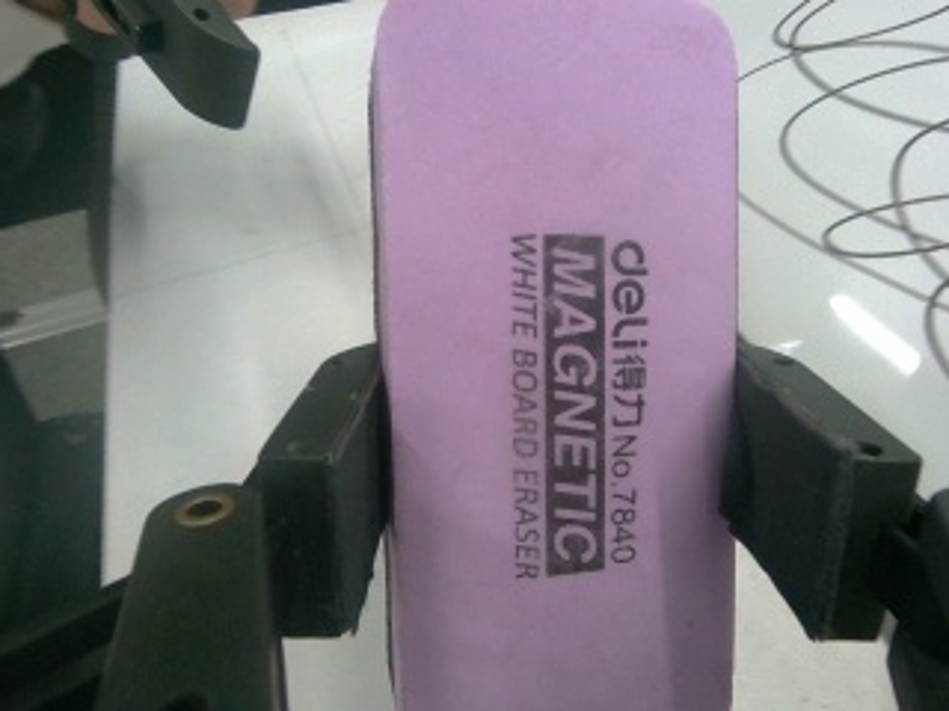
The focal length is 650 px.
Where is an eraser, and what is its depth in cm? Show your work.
Position in the image: (556, 105)
Opposite edges: (384, 355), (733, 355)
Span in the image = 733 - 384 = 349 px
True span ≈ 4.7 cm
Distance from the camera = focal length * true span / span in the image = 650 * 4.7 / 349 = 8.8 cm
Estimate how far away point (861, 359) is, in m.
0.167
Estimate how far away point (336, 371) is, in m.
0.087
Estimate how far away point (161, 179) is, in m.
0.312
